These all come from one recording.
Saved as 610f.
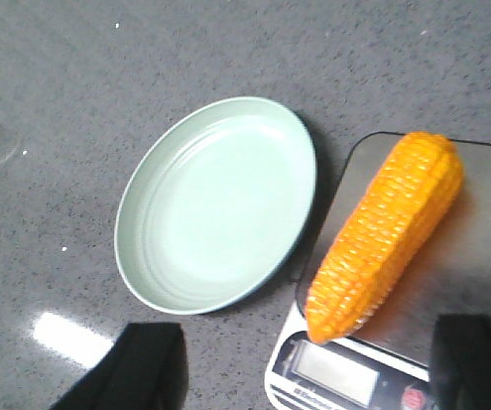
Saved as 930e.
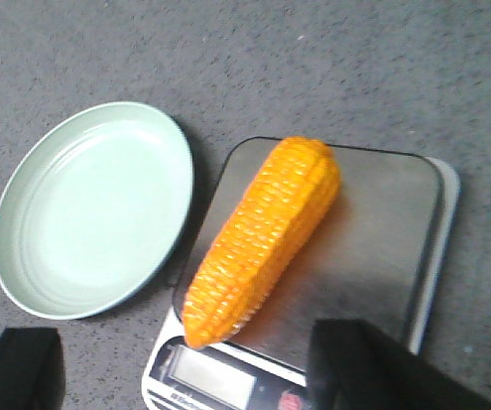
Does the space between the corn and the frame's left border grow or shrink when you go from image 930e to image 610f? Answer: grow
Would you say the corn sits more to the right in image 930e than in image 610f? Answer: no
